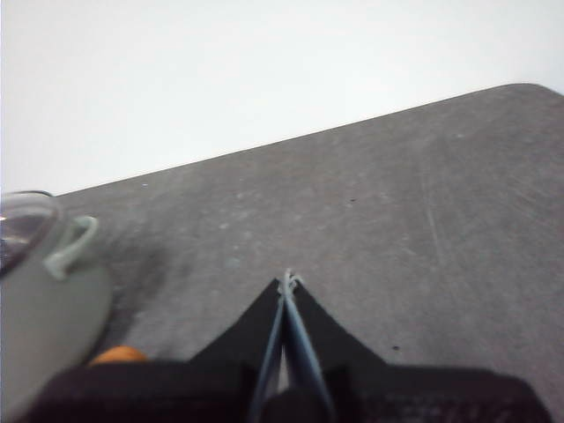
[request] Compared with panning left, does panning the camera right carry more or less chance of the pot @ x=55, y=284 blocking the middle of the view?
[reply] less
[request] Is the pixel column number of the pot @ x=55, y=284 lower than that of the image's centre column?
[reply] yes
